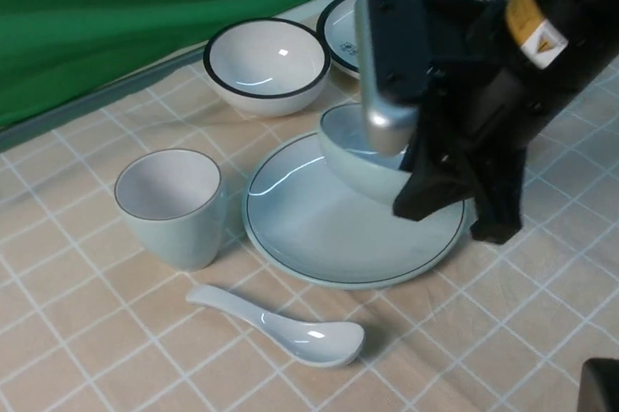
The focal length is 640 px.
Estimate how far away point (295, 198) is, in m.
0.533
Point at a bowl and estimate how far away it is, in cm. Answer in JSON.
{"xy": [265, 54], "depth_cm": 61.7}
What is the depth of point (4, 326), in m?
0.459
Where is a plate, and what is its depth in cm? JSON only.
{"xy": [326, 233], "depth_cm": 51.2}
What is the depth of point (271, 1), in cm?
72.0
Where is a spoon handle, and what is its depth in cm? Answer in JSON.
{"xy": [205, 295], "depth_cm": 46.3}
